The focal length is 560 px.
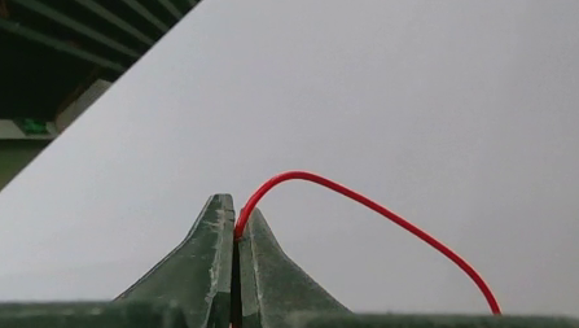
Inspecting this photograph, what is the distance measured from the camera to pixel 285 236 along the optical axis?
25.79 inches

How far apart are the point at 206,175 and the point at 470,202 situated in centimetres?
30.5

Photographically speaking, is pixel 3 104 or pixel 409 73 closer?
pixel 409 73

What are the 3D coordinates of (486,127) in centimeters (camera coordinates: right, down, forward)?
(22.2, -4.2, 65.5)

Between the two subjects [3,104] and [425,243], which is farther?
[3,104]

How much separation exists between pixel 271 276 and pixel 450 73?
60.2 centimetres

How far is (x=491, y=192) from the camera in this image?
65.7cm

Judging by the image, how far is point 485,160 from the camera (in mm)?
656

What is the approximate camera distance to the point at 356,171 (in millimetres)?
657

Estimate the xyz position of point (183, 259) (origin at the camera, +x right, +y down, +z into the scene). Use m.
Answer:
(-0.019, 0.017, 0.099)

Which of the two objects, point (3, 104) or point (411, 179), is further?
point (3, 104)

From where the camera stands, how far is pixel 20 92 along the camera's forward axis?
308.1 centimetres

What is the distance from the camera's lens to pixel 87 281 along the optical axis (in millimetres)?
662

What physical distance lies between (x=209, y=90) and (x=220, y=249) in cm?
56.0

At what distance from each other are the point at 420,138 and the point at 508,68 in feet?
0.41

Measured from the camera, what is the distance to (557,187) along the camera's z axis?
65.6cm

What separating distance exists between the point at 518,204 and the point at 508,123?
3.61 inches

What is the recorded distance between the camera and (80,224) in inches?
25.99

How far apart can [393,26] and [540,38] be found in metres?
0.17

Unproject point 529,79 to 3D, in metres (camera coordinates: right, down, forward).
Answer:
(0.269, -0.096, 0.653)

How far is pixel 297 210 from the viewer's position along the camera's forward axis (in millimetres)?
655
